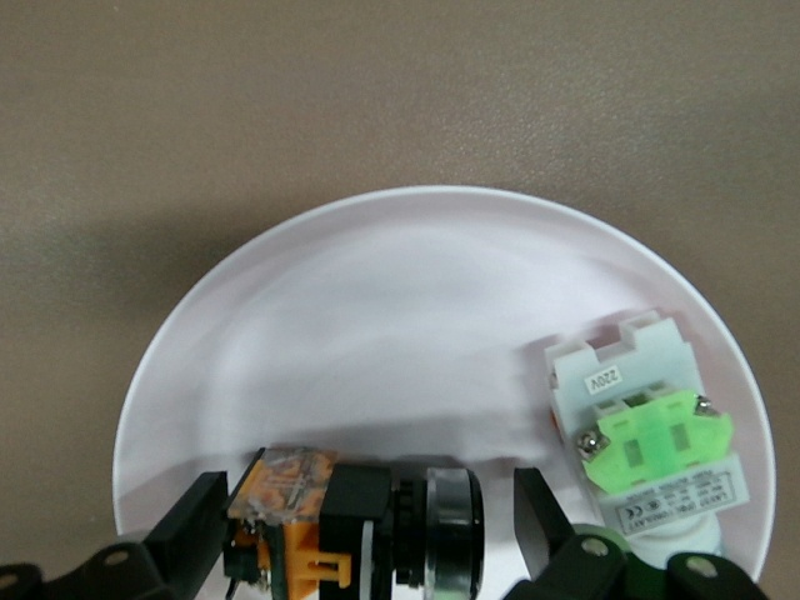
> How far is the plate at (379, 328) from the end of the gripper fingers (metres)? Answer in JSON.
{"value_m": 0.057}
